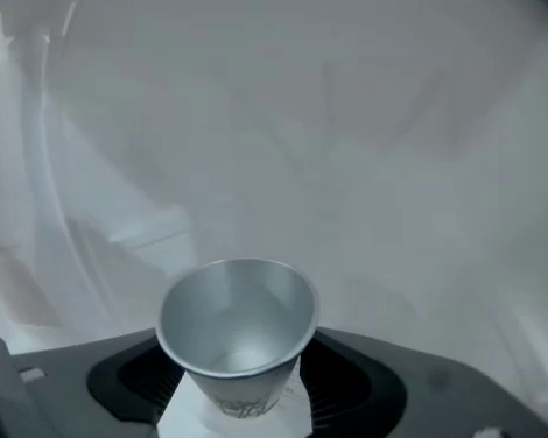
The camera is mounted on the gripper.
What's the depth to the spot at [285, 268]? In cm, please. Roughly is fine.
About 9 cm from the camera.
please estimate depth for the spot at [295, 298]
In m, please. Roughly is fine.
It's 0.09 m away.
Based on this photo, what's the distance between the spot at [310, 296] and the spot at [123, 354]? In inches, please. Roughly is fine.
3 in or so.
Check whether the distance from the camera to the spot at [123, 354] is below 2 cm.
No.
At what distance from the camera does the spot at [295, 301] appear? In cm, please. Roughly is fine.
Approximately 9 cm.
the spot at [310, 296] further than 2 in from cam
Yes.
